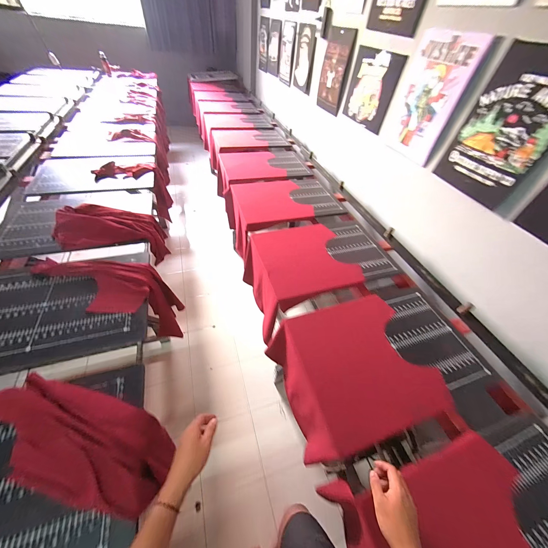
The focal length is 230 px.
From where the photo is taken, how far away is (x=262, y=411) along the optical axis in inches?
56.85

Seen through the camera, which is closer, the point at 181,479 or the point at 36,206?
the point at 181,479

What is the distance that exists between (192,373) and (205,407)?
0.246m

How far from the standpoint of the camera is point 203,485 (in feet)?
3.873

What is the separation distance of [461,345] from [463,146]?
764mm

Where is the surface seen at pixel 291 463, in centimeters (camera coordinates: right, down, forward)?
(9.7, 104.8, 127.3)

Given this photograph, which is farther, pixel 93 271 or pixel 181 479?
pixel 93 271

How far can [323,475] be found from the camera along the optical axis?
118.1cm

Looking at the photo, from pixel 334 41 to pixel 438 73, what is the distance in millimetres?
1028

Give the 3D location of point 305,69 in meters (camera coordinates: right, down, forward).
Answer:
(0.278, -1.795, 2.025)

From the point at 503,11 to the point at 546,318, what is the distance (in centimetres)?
108.2

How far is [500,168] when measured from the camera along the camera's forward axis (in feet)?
2.655

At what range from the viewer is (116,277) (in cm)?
86.2

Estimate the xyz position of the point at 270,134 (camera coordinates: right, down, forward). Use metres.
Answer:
(-0.036, -1.528, 2.516)

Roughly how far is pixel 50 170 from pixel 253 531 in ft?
7.581

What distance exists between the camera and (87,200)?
64.11 inches

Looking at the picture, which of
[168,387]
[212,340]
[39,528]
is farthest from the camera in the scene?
[212,340]

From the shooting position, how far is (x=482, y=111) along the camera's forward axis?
0.830 metres

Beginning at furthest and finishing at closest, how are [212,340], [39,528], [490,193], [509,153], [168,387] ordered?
1. [212,340]
2. [168,387]
3. [490,193]
4. [509,153]
5. [39,528]

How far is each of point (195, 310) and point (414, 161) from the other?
1789mm

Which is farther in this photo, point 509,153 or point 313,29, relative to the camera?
point 313,29

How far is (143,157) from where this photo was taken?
5.395 ft

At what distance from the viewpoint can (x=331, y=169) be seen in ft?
6.244
